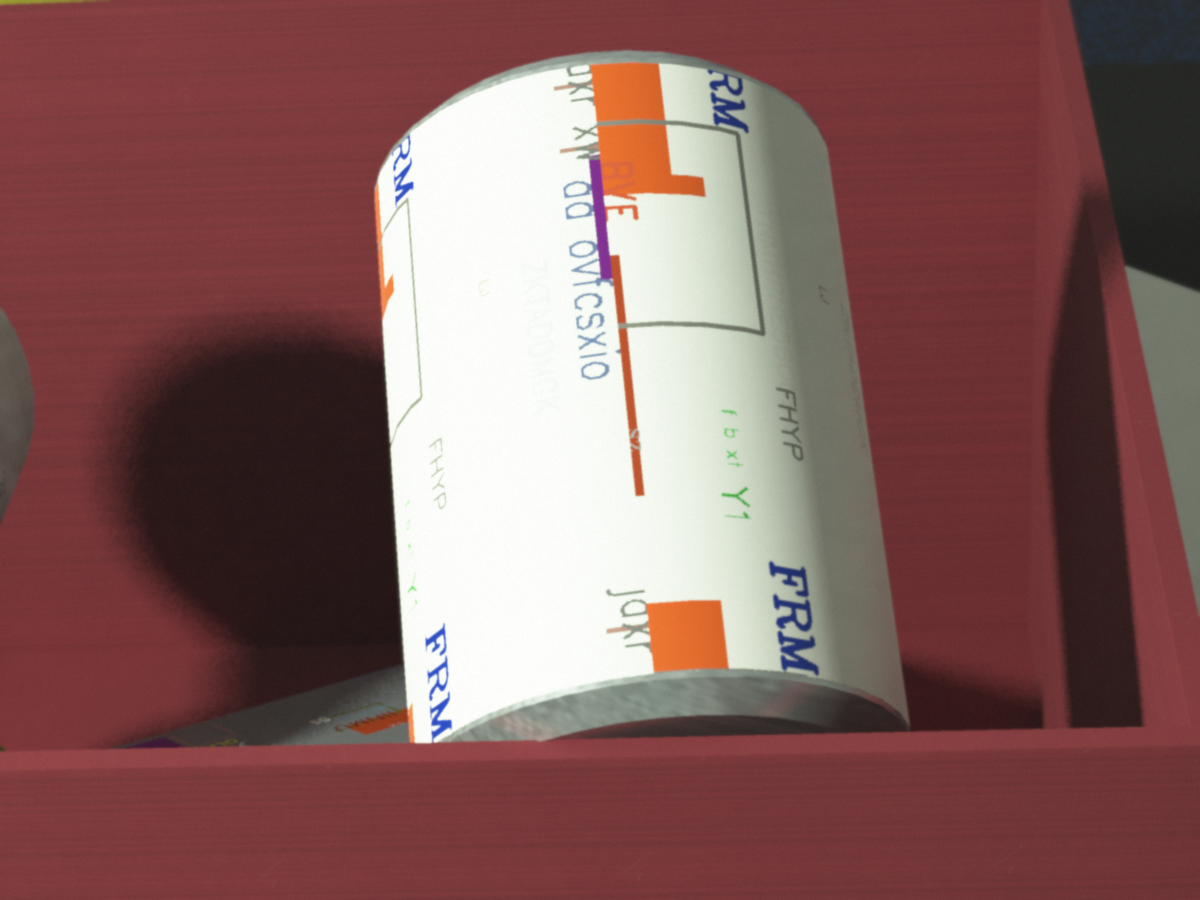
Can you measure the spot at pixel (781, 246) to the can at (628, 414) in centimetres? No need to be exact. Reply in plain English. 4 cm
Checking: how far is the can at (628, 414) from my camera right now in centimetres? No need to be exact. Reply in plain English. Somewhere near 44 cm.
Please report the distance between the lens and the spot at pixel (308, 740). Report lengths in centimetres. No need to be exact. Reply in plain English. Close to 57 cm.
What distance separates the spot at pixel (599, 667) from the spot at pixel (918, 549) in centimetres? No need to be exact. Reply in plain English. Somewhere around 30 cm.
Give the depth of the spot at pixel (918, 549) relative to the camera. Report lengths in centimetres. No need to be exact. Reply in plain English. Approximately 71 cm.
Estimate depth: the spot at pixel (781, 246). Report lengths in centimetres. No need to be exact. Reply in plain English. 46 cm from the camera.
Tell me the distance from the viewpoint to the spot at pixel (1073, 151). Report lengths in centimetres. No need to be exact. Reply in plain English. About 57 cm from the camera.
